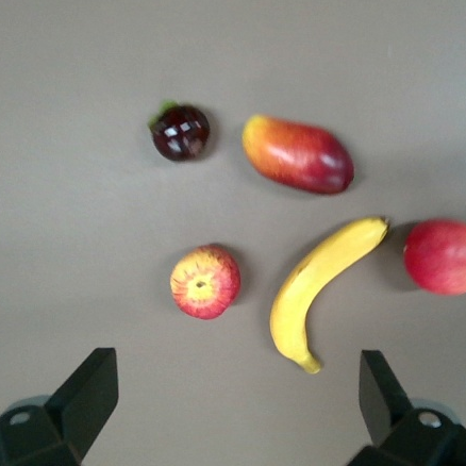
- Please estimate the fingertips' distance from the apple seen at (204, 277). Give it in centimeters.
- 25.1 centimeters.
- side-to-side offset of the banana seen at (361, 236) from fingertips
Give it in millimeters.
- Right 110 millimeters.
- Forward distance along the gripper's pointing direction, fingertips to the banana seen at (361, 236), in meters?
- 0.262 meters.
